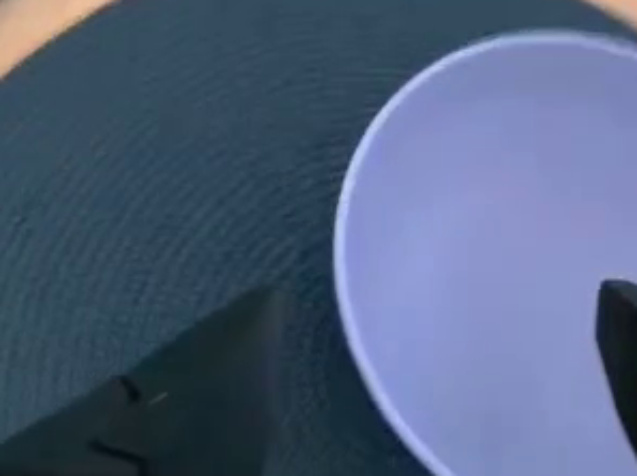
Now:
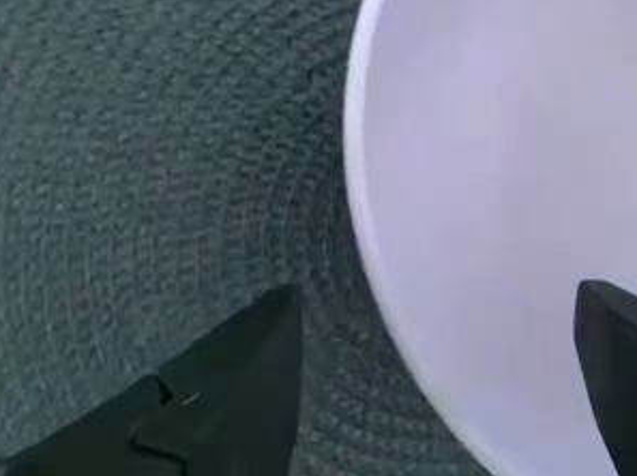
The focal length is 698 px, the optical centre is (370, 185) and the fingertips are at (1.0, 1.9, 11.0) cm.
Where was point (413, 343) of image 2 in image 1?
[407, 422]
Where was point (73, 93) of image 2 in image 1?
[140, 272]
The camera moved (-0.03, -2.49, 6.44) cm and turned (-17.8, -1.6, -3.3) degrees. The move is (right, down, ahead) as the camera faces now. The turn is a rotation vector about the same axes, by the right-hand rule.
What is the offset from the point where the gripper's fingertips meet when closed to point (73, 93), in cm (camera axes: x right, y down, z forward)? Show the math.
Match in image 1: (140, 272)
Lens distortion: small
Without the rotation = (140, 272) rotated by (17.8, 1.6, 3.3) degrees = (160, 40)
Parallax in x = 160 - 73 = 87 px
Pixels from centre = 160 - 370 = -210 px
Depth = (focal length · move right - pixels from centre · move ahead) / parallax = (698 · (-0.03) - (-210) · 6.44) / 87 = (-20.94 - (-1352.4)) / 87 = 1331.46 / 87 = 15.3 cm
Right of the camera = (x - centre x) · depth / focal length = (73 - 370) · 15.3 / 698 = -6.5 cm
Down from the camera = (y - centre y) · depth / focal length = (93 - 185) · 15.3 / 698 = -2.0 cm
Offset = (right, down, depth) - fingertips = (-6.5, -2.0, 15.3) - (1.0, 1.9, 11.0) = (-7.5, -3.9, 4.3) cm
Would closing now pinch that exact spot? no
